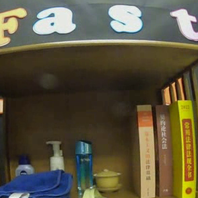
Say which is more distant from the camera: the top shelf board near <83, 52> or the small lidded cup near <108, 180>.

small lidded cup

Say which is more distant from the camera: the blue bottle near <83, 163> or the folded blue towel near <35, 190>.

blue bottle

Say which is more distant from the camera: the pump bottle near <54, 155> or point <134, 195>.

pump bottle near <54, 155>

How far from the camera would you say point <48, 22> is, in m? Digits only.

1.202

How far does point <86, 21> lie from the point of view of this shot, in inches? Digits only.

48.1

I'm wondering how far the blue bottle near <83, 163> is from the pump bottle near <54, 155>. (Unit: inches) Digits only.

3.9

